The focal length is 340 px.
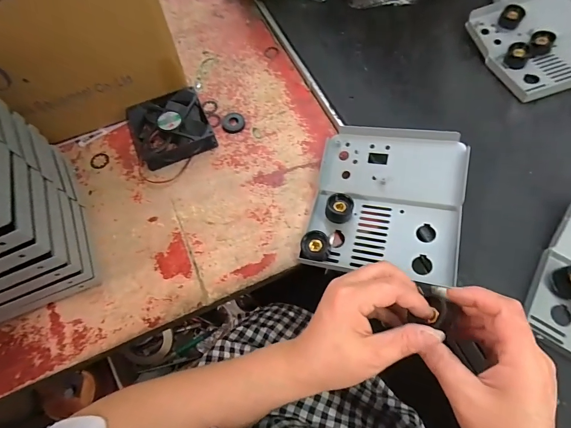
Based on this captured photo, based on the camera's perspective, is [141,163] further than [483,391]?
Yes

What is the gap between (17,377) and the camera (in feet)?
1.09

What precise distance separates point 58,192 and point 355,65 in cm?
40.7

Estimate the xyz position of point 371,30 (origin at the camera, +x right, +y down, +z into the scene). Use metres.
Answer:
(0.134, -0.285, 0.524)

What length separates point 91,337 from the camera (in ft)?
1.14

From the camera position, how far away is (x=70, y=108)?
1.385 ft

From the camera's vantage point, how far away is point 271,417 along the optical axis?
36.8cm

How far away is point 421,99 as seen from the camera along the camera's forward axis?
459mm

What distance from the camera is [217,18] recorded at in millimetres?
558

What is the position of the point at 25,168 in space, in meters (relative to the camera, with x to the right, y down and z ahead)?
(-0.227, -0.040, 0.301)

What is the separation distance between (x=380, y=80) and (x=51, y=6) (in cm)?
41.5

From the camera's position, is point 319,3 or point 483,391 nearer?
point 483,391

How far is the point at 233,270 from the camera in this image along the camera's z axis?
37.1cm

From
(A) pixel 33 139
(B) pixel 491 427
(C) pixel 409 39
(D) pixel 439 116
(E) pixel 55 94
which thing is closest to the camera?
(B) pixel 491 427

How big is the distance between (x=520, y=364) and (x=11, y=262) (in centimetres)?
37.1

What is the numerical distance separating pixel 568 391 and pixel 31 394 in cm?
70.8

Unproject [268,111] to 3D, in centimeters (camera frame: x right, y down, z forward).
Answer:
(-2.3, -14.2, 46.6)

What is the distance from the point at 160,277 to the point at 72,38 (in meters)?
0.31

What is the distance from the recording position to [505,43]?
1.603ft

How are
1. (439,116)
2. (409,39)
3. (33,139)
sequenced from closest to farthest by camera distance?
1. (33,139)
2. (439,116)
3. (409,39)

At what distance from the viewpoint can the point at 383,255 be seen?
13.88 inches

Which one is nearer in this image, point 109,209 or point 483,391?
point 483,391

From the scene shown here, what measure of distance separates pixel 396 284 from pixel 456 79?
363mm
